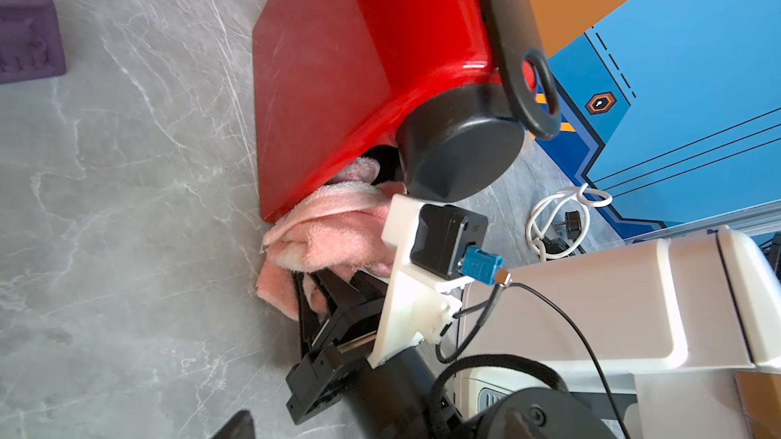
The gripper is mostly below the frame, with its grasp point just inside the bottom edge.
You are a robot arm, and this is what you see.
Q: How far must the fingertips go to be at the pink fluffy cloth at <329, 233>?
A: 11.6 centimetres
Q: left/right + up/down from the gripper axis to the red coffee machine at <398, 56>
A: 0.8 centimetres right, then 9.5 centimetres up
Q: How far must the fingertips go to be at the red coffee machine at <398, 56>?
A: 14.1 centimetres
